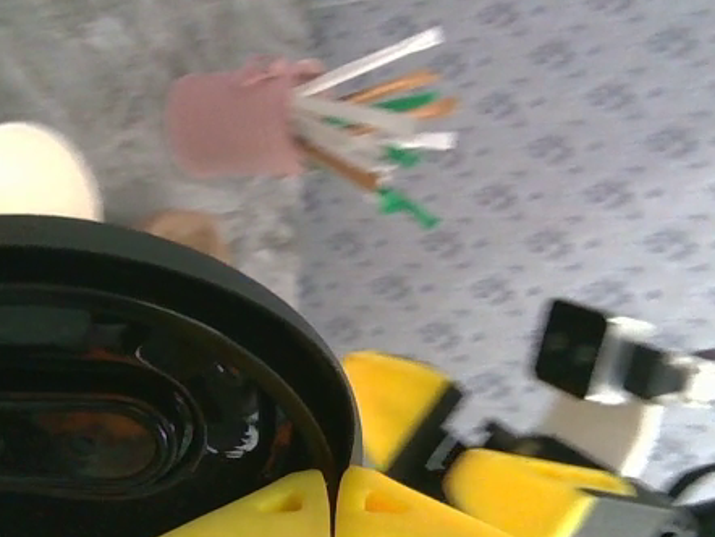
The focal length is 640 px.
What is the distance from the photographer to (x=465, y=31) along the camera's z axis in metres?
0.824

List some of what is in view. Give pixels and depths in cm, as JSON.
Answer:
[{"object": "held lid", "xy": [36, 432], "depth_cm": 10.1}]

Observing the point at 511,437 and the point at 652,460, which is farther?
the point at 652,460

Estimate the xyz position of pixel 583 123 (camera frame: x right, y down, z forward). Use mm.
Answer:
(267, -172, 769)

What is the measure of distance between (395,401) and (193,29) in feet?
1.361

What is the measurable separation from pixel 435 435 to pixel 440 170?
55.8 cm

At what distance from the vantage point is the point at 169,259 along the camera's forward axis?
3.07 inches

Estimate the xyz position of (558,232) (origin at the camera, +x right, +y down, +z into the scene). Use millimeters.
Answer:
(238, -43, 770)

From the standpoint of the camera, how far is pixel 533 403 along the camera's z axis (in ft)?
2.503

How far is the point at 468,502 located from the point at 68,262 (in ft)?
0.523

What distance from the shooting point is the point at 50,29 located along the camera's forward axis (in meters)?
0.406

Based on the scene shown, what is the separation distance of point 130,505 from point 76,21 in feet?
1.359

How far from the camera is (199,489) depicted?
107 mm

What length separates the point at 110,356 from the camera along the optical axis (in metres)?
0.096

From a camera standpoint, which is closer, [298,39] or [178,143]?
[178,143]

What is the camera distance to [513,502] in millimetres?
196

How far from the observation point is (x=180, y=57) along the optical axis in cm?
54.3

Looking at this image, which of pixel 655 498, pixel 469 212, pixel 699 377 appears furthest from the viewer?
pixel 469 212
